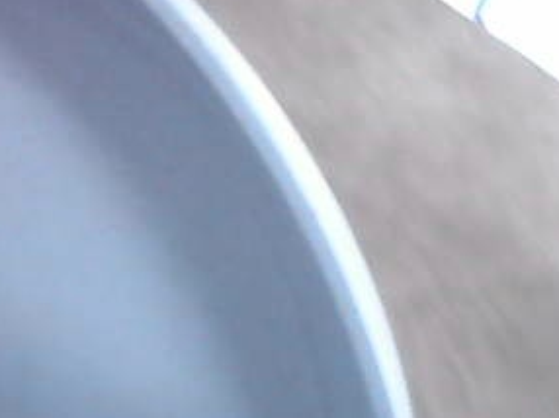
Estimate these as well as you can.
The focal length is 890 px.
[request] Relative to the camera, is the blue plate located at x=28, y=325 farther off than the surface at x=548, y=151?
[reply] No.
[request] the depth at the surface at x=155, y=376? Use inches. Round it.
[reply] 6 in.
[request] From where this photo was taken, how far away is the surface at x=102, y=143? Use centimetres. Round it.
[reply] 15 cm.
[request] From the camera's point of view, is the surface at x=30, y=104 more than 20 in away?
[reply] No.
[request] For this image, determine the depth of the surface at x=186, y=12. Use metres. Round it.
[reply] 0.12 m.
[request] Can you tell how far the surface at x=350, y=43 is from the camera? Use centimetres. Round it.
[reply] 69 cm.
